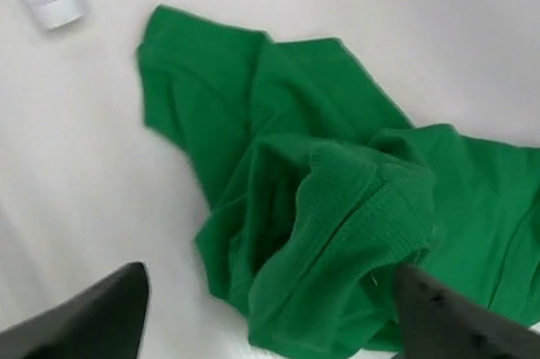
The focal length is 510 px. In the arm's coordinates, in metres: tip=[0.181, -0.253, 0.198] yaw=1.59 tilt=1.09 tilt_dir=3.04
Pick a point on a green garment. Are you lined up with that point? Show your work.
Green garment: pixel (327, 191)
Where the gripper would land if lowered straight down: (213, 302)
Error right in the picture ≈ 0.038 m
Error up in the picture ≈ 0.046 m
Picture right, in the arm's axes = (cos(yaw), sin(yaw)) = (cos(1.59), sin(1.59)) = (-0.019, 1.000)
Picture up, in the arm's axes = (-sin(yaw), cos(yaw)) = (-1.000, -0.019)
Move = error right · picture right + error up · picture up = 0.038 · (-0.019, 1.000) + 0.046 · (-1.000, -0.019) = (-0.047, 0.037) m
Goal = tip + move = (0.181, -0.253) + (-0.047, 0.037) = (0.134, -0.216) m
Length of the move = √((-0.047)² + 0.037²) = 0.060 m
Lined up (within 0.02 m)? 0.060 ≥ 0.02, so no
